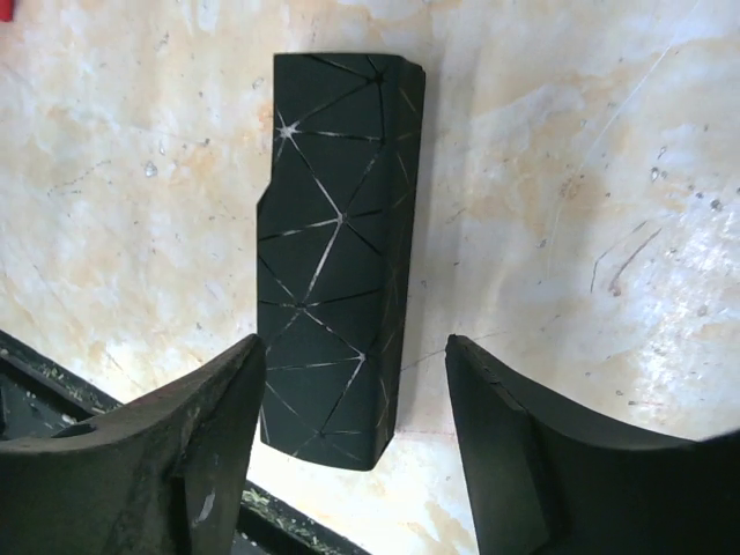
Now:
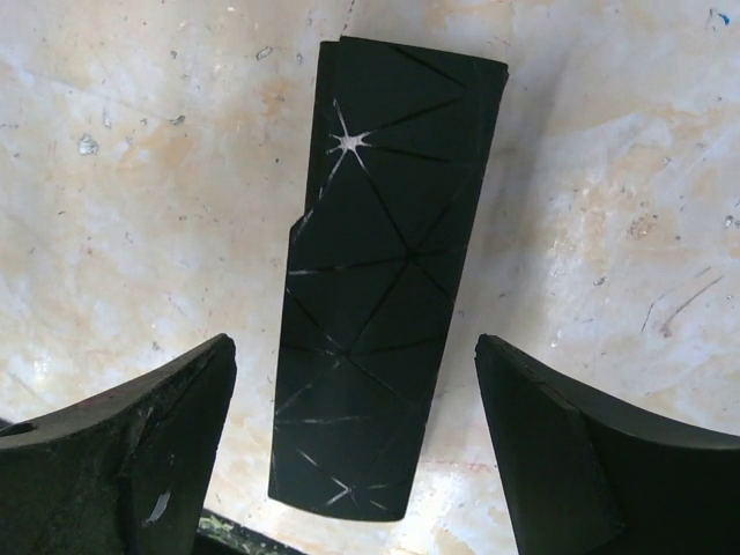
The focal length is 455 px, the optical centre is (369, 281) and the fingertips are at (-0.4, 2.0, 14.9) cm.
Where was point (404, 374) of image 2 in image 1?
[349, 324]
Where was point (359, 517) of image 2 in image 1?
[329, 463]
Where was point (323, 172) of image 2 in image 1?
[272, 158]
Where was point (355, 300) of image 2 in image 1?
[304, 259]
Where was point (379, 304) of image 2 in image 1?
[322, 261]
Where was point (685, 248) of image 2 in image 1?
[617, 204]
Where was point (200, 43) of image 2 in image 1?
[216, 83]
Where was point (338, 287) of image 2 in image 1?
[290, 249]
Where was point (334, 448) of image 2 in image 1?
[303, 392]
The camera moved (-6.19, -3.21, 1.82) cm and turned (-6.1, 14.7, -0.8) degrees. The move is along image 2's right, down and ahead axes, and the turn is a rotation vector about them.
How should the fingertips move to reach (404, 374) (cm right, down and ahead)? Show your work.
Match in image 1: (349, 324)
Lens distortion: small
Without the rotation = (349, 324) rotated by (6.1, -14.7, 0.8) degrees = (228, 275)
Shift in x = 228 − 404 = -176 px
Pixels from centre = 228 − 369 = -141 px
Depth = (focal length × move right − pixels from centre × move ahead) / shift = (455 × (-6.19) − (-141) × 1.82) / (-176) = (-2816.45 − (-256.62)) / (-176) = -2559.83 / (-176) = 14.5 cm
Right of the camera = (x − centre x) × depth / focal length = (404 − 369) × 14.5 / 455 = 1.1 cm
Down from the camera = (y − centre y) × depth / focal length = (374 − 281) × 14.5 / 455 = 3.0 cm
Offset = (right, down, depth) − fingertips = (1.1, 3.0, 14.5) − (-0.4, 2.0, 14.9) = (1.5, 1.0, -0.4) cm
If I closed now, would that point be between the fingertips? yes
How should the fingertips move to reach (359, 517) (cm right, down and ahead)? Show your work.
Match in image 1: (329, 463)
Lens distortion: small
Without the rotation = (329, 463) rotated by (6.1, -14.7, 0.8) degrees = (207, 416)
Shift in x = 207 − 359 = -152 px
Pixels from centre = 207 − 369 = -162 px
Depth = (focal length × move right − pixels from centre × move ahead) / shift = (455 × (-6.19) − (-162) × 1.82) / (-152) = (-2816.45 − (-294.84)) / (-152) = -2521.61 / (-152) = 16.6 cm
Right of the camera = (x − centre x) × depth / focal length = (359 − 369) × 16.6 / 455 = -0.4 cm
Down from the camera = (y − centre y) × depth / focal length = (517 − 281) × 16.6 / 455 = 8.6 cm
Offset = (right, down, depth) − fingertips = (-0.4, 8.6, 16.6) − (-0.4, 2.0, 14.9) = (0.0, 6.6, 1.7) cm
If I closed now, would that point be between the fingertips? no
